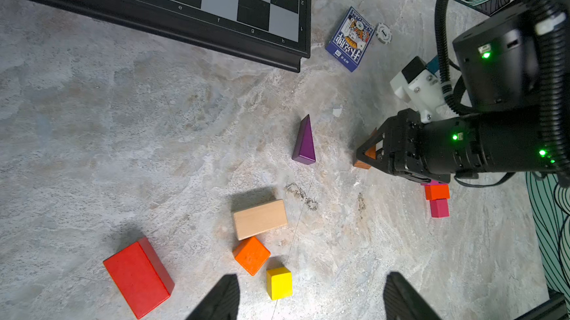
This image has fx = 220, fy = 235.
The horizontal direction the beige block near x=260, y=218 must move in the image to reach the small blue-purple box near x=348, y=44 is right.
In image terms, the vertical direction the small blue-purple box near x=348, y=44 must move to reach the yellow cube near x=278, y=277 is down.
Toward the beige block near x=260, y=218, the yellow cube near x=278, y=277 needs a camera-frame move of 20 mm to the left, 64 mm up and 3 mm back.
